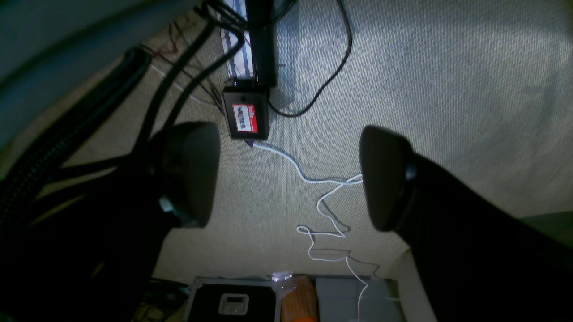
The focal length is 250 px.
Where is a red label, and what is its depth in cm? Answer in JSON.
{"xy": [245, 116], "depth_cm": 51.2}
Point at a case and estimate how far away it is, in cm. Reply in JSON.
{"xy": [232, 300], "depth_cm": 111.0}
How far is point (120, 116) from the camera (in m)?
0.579
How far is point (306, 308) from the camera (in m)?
1.058
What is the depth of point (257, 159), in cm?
65.0
